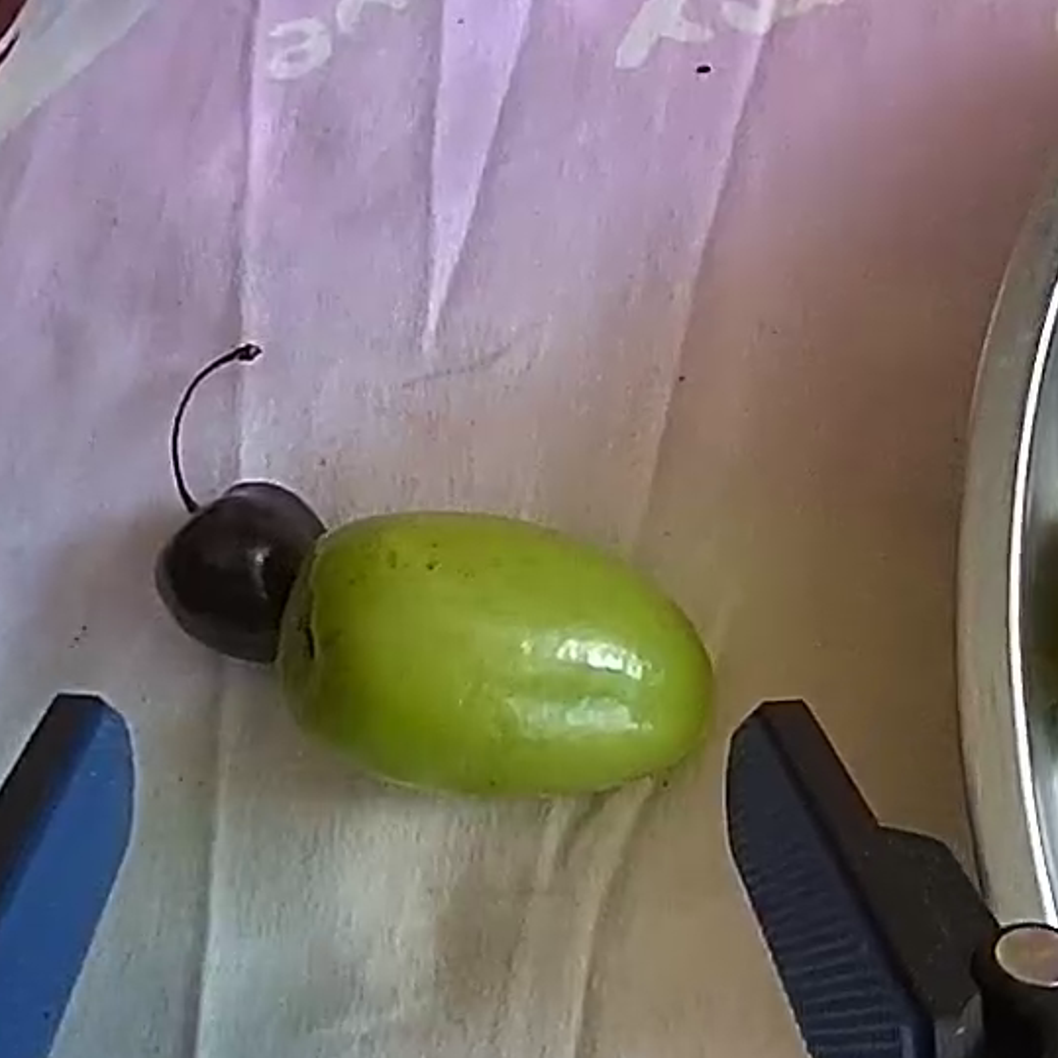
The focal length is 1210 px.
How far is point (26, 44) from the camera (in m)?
0.250
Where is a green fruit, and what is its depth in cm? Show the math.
Location: (454, 648)
Endpoints: (476, 793), (519, 523)
Apparent span = √((519 - 476)² + (793 - 523)²) = 273 px
Physical span ≈ 3.5 cm
Depth = focal length · physical span / apparent span = 1210 · 3.5 / 273 = 15.5 cm
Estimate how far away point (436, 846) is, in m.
0.161
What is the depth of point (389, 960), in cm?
15.5
